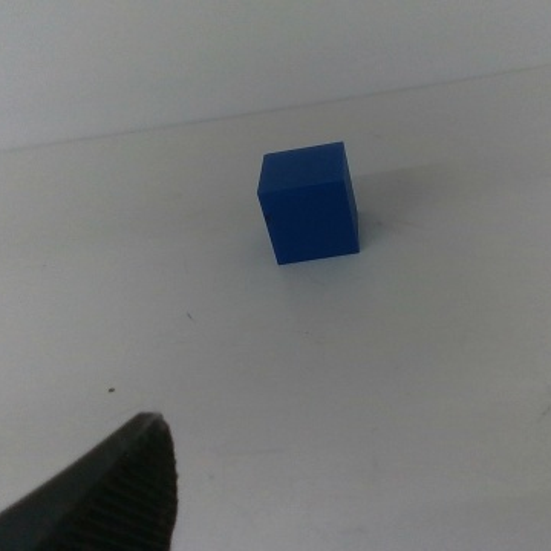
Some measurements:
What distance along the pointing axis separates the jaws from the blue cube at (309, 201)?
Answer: 287 mm.
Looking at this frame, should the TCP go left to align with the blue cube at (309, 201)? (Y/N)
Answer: Y.
